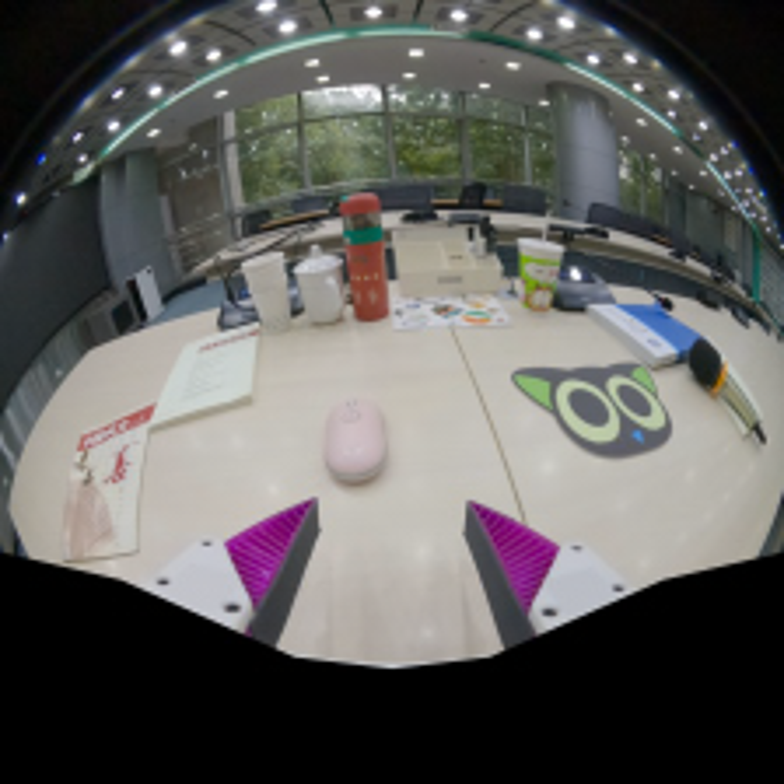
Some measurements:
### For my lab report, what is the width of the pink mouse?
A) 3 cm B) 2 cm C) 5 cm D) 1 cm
C) 5 cm

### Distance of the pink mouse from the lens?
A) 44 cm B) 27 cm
B) 27 cm

